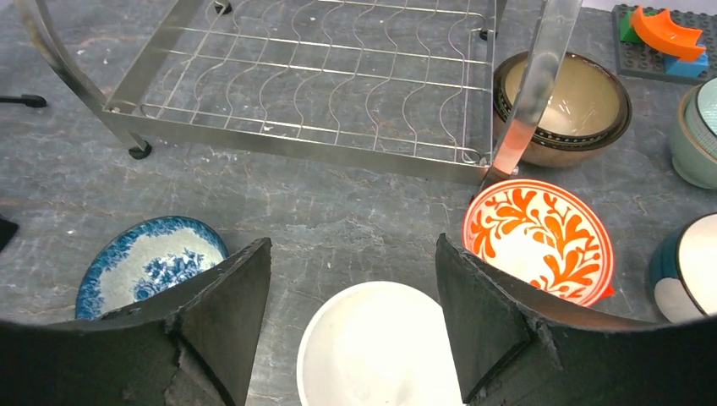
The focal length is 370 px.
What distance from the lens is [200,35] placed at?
51.0cm

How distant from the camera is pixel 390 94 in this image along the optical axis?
0.442 metres

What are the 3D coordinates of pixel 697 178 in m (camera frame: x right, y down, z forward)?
(0.330, -0.024, 0.351)

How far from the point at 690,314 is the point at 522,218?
0.131m

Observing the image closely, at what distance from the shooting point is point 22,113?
1.478 feet

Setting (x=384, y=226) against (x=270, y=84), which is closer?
(x=384, y=226)

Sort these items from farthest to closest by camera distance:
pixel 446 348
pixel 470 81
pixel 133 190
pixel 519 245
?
pixel 470 81 → pixel 133 190 → pixel 519 245 → pixel 446 348

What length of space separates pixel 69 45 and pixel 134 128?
0.938 feet

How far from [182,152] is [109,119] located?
75 mm

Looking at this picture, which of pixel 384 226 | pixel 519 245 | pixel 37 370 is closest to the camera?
pixel 37 370

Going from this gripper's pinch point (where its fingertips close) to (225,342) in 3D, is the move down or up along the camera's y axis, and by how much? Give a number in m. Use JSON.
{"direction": "down", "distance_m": 0.019}

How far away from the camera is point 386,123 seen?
420mm

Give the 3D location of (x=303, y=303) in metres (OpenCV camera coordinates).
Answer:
(-0.048, 0.088, 0.326)

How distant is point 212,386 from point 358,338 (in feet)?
0.639

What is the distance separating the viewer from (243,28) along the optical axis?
513mm

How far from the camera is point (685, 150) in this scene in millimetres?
335

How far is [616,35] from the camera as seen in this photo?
471 millimetres

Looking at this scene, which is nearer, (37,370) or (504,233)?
(37,370)

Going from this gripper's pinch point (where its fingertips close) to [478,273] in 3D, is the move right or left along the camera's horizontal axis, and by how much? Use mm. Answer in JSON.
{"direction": "right", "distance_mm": 35}

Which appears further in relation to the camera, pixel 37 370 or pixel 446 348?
pixel 446 348

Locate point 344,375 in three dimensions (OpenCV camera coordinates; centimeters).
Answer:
(-0.9, 12.5, 26.5)

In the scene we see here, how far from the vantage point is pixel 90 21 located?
1.755 ft

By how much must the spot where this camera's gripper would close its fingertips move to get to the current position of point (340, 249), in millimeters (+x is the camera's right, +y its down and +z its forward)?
(-14, 26, 200)

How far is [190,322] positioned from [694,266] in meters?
0.385

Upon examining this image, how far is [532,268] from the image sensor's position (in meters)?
0.318

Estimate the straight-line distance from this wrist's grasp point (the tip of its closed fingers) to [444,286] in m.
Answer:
0.040

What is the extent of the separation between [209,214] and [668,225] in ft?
1.482
